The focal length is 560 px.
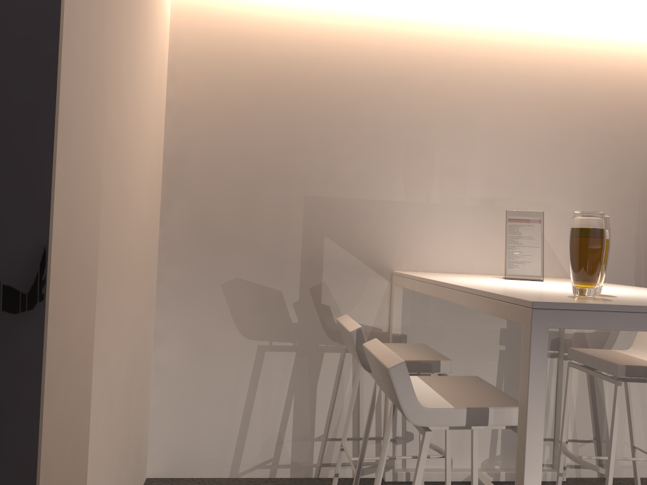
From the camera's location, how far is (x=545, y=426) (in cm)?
305

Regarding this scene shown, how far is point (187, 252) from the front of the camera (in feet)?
9.25

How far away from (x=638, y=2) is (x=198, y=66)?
2437 mm

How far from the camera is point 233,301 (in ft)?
9.34

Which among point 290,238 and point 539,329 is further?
point 290,238

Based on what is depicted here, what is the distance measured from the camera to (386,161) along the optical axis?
2.94 m

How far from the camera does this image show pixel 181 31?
2.82 meters

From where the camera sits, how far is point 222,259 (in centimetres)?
284

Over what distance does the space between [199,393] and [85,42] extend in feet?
6.09

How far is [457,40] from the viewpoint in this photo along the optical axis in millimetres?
2987

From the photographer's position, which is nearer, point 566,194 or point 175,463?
point 175,463

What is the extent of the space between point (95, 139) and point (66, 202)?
299 millimetres

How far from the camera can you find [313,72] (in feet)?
9.49

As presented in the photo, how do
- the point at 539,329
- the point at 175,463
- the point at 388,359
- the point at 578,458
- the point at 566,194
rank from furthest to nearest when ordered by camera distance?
the point at 566,194 > the point at 175,463 > the point at 578,458 > the point at 388,359 > the point at 539,329

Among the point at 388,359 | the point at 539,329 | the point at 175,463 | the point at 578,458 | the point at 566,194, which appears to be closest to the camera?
the point at 539,329

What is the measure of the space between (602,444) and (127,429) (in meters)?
2.50

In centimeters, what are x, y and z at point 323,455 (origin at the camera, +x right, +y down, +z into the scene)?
(0, 111, 291)

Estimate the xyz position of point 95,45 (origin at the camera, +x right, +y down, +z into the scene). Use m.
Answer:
(-0.65, -0.56, 1.60)

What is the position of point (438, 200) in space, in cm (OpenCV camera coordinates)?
(61, -22, 298)

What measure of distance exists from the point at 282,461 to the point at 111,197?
5.61ft

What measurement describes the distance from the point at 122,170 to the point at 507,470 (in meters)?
2.46

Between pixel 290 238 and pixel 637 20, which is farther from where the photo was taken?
pixel 637 20

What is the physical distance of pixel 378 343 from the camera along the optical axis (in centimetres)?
196
